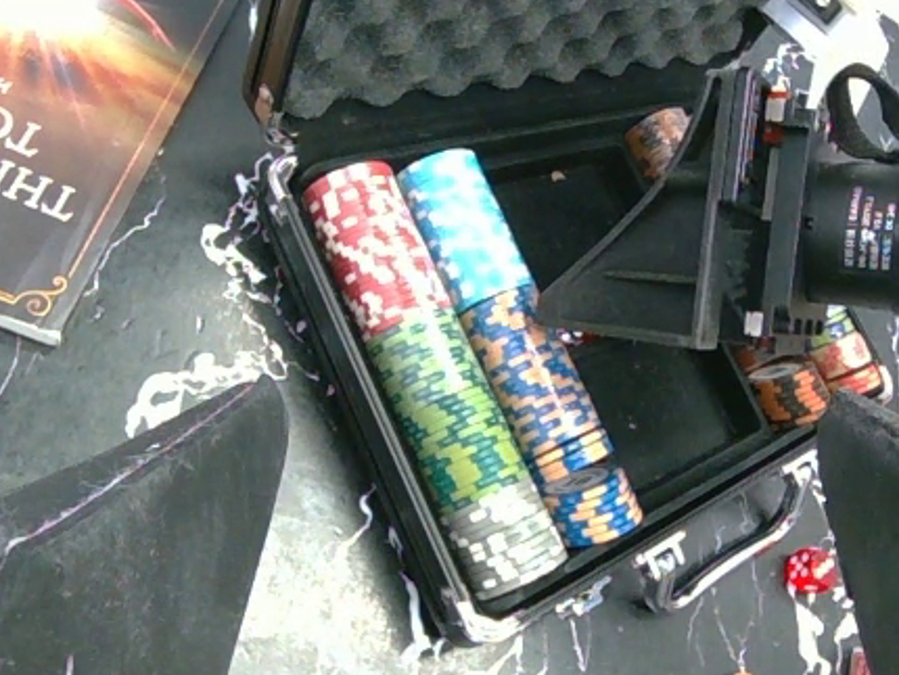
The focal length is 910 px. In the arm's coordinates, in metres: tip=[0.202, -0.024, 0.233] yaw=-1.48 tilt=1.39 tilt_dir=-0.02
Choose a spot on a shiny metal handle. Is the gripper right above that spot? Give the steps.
Shiny metal handle: pixel (670, 592)
Spot straight below the gripper: (221, 594)
Error right in the picture ≈ 0.189 m
Error up in the picture ≈ 0.015 m
Picture right, in the arm's axes = (cos(yaw), sin(yaw)) = (cos(-1.48), sin(-1.48)) = (0.091, -0.996)
Picture up, in the arm's axes = (-sin(yaw), cos(yaw)) = (0.996, 0.091)
Move = error right * picture right + error up * picture up = 0.189 * (0.091, -0.996) + 0.015 * (0.996, 0.091) = (0.032, -0.187) m
New position = tip + move = (0.202, -0.024) + (0.032, -0.187) = (0.234, -0.211) m
Length of the move = sqrt(0.032^2 + (-0.187)^2) = 0.190 m
Lined up (within 0.02 m)? 0.190 >= 0.02, so no
